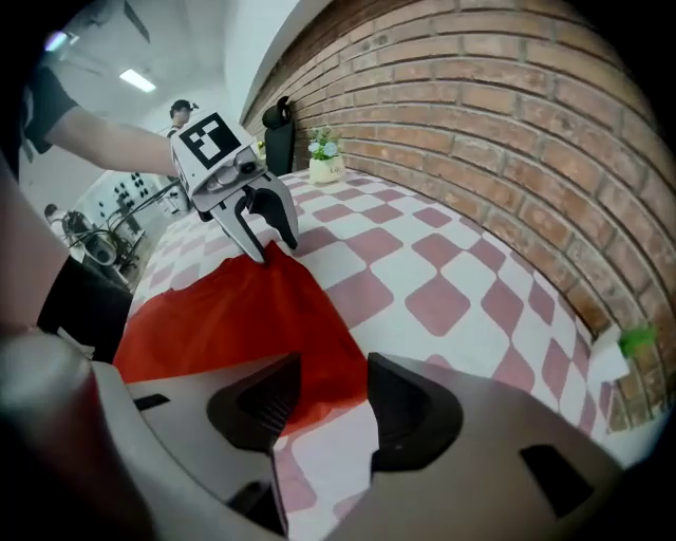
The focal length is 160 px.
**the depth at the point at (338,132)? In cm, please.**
52.5 cm.

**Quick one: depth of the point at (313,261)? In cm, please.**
24.9 cm.

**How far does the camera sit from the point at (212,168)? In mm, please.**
127 mm.

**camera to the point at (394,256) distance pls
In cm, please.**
24.0 cm.

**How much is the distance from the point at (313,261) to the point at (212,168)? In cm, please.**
18.2 cm.

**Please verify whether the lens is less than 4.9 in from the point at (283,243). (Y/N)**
N.

